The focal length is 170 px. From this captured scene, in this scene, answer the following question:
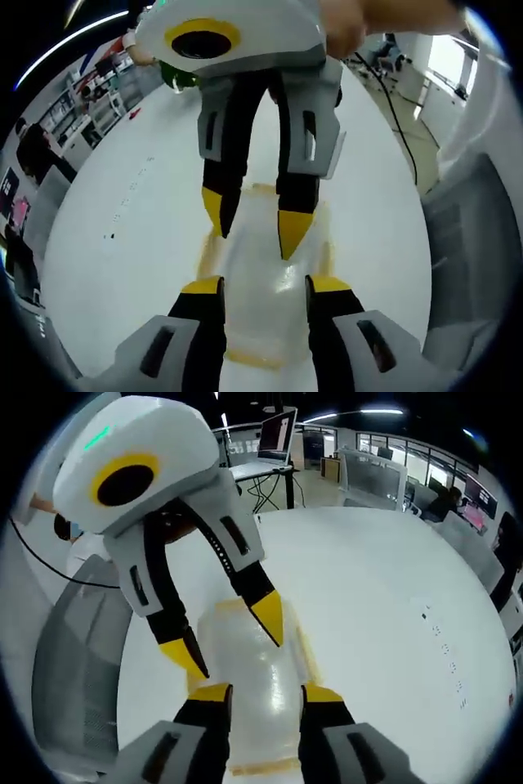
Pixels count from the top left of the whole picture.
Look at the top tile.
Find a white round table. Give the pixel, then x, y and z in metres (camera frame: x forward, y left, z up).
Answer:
(122, 245), at (0.236, 0.271, -0.092)

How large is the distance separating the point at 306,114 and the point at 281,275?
18.8cm

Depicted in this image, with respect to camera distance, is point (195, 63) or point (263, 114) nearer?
point (195, 63)

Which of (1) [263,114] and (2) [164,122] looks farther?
(2) [164,122]

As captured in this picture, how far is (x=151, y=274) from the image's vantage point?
0.684 feet

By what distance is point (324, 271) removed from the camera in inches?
7.83

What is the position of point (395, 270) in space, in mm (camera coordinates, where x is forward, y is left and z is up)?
(181, -188, -106)

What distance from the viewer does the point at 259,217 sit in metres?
0.251

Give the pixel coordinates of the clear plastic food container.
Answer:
[265,269]

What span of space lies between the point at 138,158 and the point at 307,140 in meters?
0.477

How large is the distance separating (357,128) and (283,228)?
0.372 meters

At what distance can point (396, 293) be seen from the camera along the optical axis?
0.532ft

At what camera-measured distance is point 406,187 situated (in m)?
0.253

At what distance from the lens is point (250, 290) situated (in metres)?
0.194

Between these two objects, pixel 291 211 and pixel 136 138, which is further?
pixel 136 138

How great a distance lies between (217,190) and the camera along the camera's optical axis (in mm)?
126

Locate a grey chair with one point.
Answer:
(466, 269)

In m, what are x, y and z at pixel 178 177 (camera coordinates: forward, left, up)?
(0.312, 0.173, 0.040)

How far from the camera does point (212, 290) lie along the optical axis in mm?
84

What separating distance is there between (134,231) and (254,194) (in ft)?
0.785
